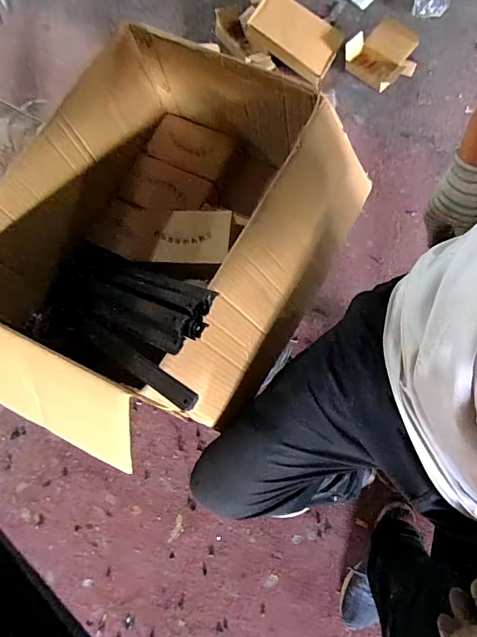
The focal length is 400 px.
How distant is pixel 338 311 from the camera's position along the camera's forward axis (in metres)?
1.113

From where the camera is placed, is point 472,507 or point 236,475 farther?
point 236,475

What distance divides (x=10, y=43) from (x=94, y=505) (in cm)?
166.3

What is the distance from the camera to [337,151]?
24.24 inches

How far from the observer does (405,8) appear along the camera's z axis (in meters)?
1.426

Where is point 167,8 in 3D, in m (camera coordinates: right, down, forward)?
(-0.200, -1.019, 1.648)

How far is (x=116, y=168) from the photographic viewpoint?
0.802 metres

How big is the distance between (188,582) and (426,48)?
1.702 meters

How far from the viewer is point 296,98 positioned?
643 mm

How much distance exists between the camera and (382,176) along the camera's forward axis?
1.227 metres

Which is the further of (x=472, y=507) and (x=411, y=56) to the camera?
(x=411, y=56)

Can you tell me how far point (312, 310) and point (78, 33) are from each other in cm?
129.5

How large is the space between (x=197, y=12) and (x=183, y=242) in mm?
1291

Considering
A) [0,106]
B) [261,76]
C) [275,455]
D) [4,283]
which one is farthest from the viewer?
[0,106]

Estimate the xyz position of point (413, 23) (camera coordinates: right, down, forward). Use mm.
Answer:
(593, -939, 1403)

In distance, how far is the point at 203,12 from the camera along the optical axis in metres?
1.606

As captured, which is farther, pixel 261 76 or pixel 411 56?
pixel 411 56

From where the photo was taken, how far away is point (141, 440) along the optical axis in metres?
1.062

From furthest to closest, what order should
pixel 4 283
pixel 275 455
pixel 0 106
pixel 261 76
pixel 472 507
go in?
1. pixel 0 106
2. pixel 4 283
3. pixel 261 76
4. pixel 275 455
5. pixel 472 507

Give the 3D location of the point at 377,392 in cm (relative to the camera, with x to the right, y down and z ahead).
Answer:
(16.0, 8.8, 42.9)

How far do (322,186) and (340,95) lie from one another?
91.1 cm

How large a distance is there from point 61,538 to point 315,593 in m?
0.617

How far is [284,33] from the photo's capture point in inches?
55.20
